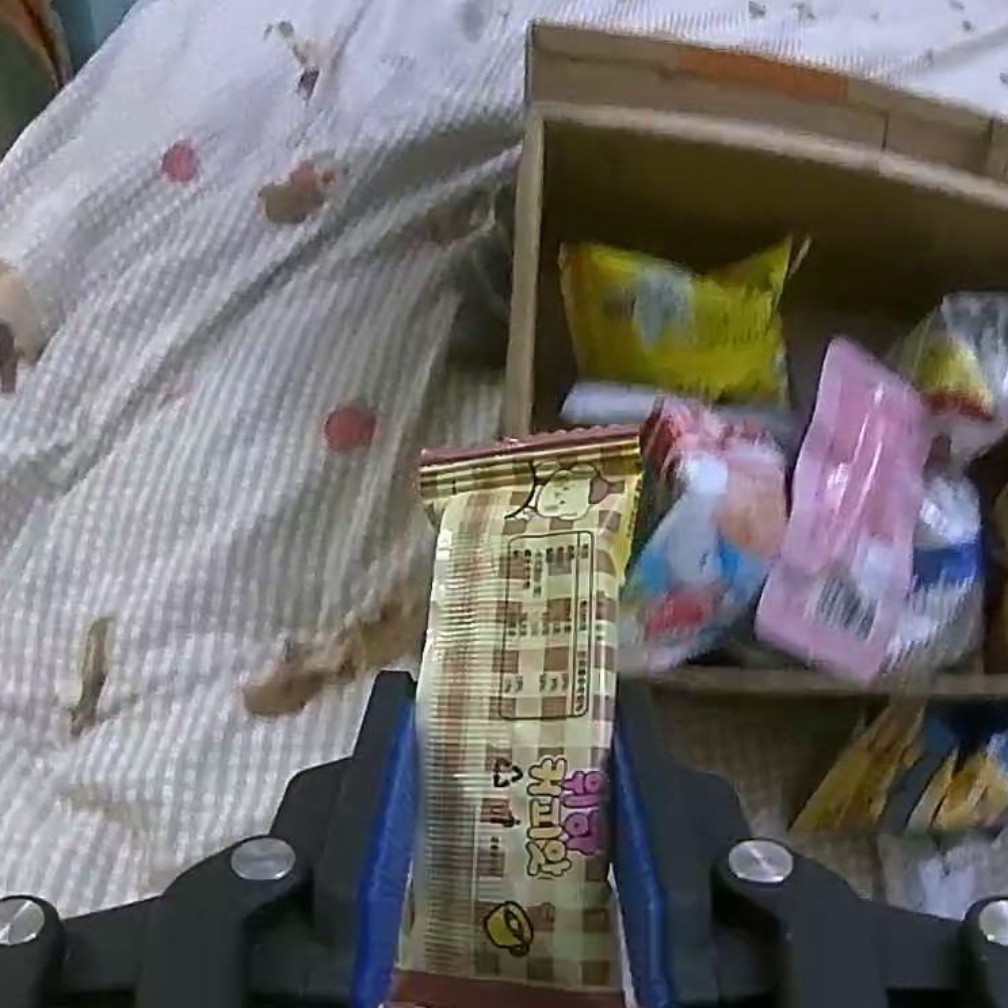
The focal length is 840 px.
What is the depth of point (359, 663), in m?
0.29
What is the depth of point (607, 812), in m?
0.10
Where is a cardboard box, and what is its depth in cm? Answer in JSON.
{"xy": [693, 156], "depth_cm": 27.5}
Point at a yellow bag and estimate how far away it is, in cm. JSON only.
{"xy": [648, 321], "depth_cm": 29.1}
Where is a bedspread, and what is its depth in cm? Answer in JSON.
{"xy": [241, 218], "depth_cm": 38.3}
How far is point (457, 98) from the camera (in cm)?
45.4
